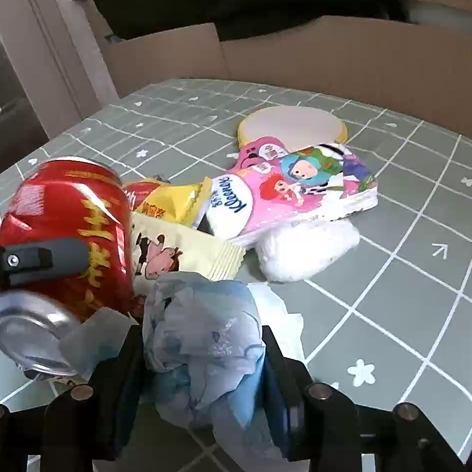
the white wad located at (x=305, y=244) physical width: 2.9 cm.
farthest of the crumpled pale blue tissue wad located at (x=200, y=339) and the yellow-rimmed round lid: The yellow-rimmed round lid.
viewer distance to the yellow snack bag: 17.8 cm.
depth to the cartoon sachet: 16.0 cm.
